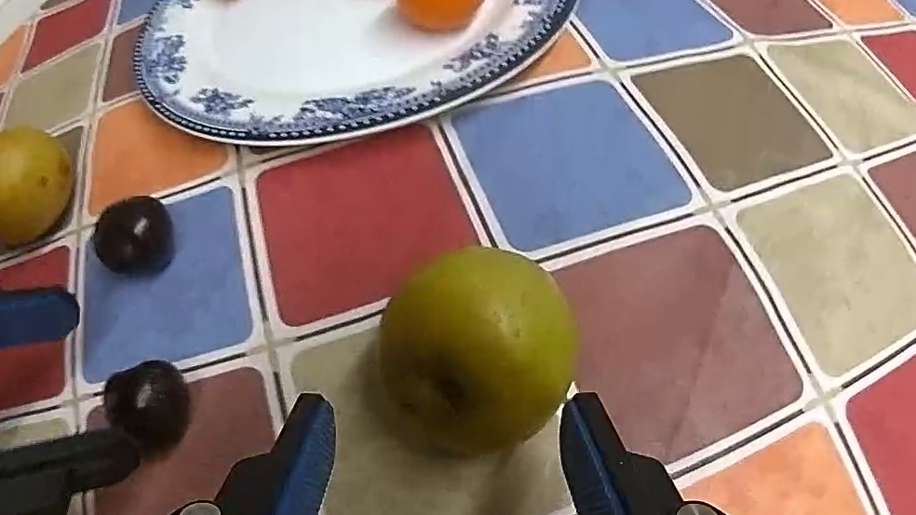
Which way should the blue-and-white plate at (253, 97) slide to get closer to the centre of the photo, right or left?
Options: right | left
right
If this image were projected onto a thin translucent screen, which side of the yellow pear at (18, 182) would the green pear at (478, 348) seem to be on, left or right, to someone standing beside the projector?
Options: right | left
right
To tow the yellow pear at (18, 182) farther from the green pear at (478, 348), which way should the robot drag it, right or left?
Options: left | right
left
A rope from the camera is just long enough to reach the green pear at (478, 348). Would it reach the yellow pear at (18, 182) too?
Options: yes | no
no
If y increases upward from the bottom of the image, is the y of the green pear at (478, 348) minus the y of the yellow pear at (18, 182) positive or negative?
Options: negative | positive
negative
